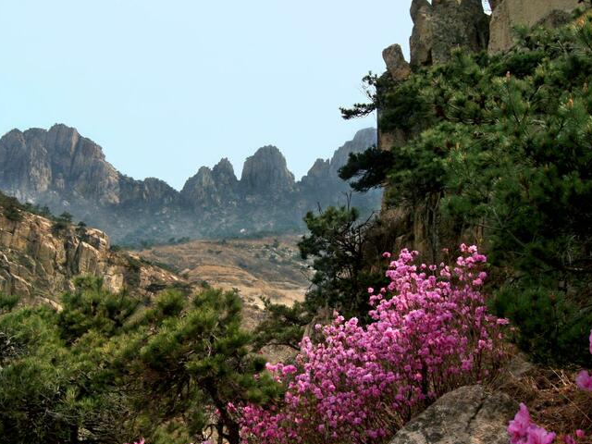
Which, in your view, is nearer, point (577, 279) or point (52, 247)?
point (577, 279)

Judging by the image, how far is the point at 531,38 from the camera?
11431 mm

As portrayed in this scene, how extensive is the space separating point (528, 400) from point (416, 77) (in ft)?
34.8

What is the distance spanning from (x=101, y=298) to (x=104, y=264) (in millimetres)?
44331

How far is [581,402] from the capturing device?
3809 mm

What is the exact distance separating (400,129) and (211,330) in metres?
19.0

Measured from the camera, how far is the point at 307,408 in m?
5.82

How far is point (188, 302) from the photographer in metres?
8.09

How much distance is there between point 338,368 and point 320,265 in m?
12.2

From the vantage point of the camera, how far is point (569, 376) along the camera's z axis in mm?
4218

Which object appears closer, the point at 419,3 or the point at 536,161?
the point at 536,161

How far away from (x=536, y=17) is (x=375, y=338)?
21.1m

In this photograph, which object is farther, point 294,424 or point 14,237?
point 14,237

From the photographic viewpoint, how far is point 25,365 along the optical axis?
7.82m

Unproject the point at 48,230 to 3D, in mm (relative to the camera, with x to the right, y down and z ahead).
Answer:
(-24337, 874, 47970)

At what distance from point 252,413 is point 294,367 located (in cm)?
94

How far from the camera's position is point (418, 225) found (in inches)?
656

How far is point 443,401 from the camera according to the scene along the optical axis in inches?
169

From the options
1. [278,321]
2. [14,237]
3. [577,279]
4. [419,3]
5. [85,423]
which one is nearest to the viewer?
[577,279]

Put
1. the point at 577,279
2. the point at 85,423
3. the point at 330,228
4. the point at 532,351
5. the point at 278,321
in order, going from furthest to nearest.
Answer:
the point at 278,321 > the point at 330,228 > the point at 85,423 > the point at 577,279 > the point at 532,351

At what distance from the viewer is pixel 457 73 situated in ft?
37.4

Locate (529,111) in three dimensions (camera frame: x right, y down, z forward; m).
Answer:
(2.27, -1.07, 5.16)

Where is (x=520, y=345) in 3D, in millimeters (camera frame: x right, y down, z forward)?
(1510, 841, 3469)
